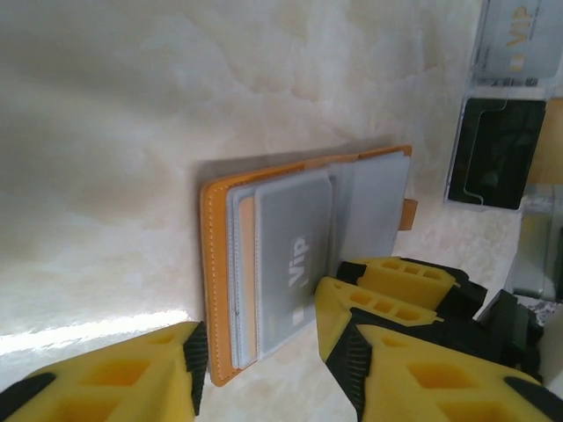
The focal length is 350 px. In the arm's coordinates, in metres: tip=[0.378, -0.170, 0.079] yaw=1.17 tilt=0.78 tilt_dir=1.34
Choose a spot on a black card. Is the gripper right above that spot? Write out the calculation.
Black card: at (497, 149)
Going straight down, the gripper lands at: (164, 261)
Gap right in the picture ~ 0.276 m
Gap up in the picture ~ 0.021 m
Picture right, in the arm's axes = (cos(yaw), sin(yaw)) = (cos(1.17), sin(1.17)) = (0.390, 0.921)
Picture up, in the arm's axes = (-sin(yaw), cos(yaw)) = (-0.921, 0.390)
Move = gap right * picture right + gap up * picture up = 0.276 * (0.390, 0.921) + 0.021 * (-0.921, 0.390) = (0.088, 0.262) m
Goal = tip + move = (0.378, -0.170) + (0.088, 0.262) = (0.466, 0.092) m
Length of the move = sqrt(0.088**2 + 0.262**2) = 0.276 m
Lined up (within 0.02 m)? 0.276 >= 0.02, so no
